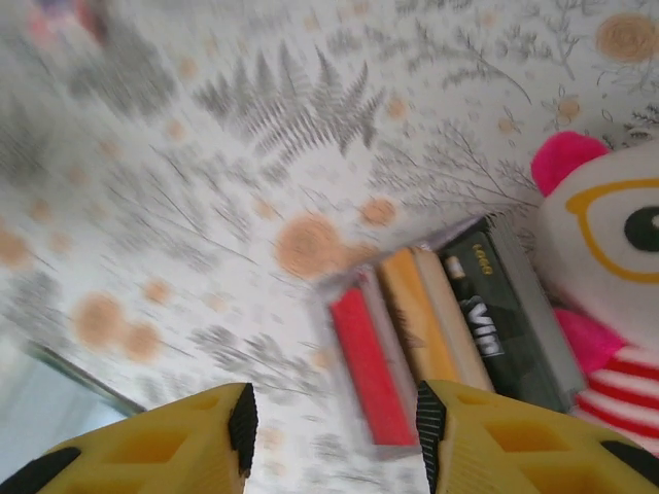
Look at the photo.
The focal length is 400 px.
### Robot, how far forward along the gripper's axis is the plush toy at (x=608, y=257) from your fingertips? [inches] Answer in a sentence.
In the gripper's forward direction, the gap from the tips to the plush toy at (x=608, y=257) measures 3.7 inches.

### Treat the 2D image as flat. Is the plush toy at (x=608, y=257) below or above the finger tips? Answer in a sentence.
In the 2D image, the plush toy at (x=608, y=257) is above the finger tips.

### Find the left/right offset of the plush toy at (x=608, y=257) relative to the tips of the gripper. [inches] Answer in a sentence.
To be in line with the plush toy at (x=608, y=257), the fingertips should slide 5.0 inches to the right.

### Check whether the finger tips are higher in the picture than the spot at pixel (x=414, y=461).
Yes.

